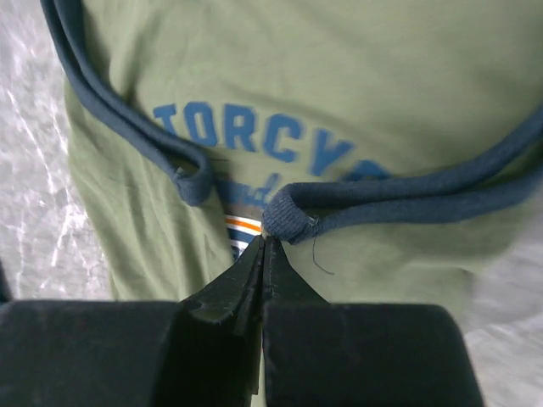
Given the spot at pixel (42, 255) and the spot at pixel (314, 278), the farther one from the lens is the spot at pixel (42, 255).
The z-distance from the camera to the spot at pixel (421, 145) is 0.156 metres.
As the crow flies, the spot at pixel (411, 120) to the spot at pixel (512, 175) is 0.050 metres.
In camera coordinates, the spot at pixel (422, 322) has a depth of 0.032 metres.
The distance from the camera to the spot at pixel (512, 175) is 0.146 metres.
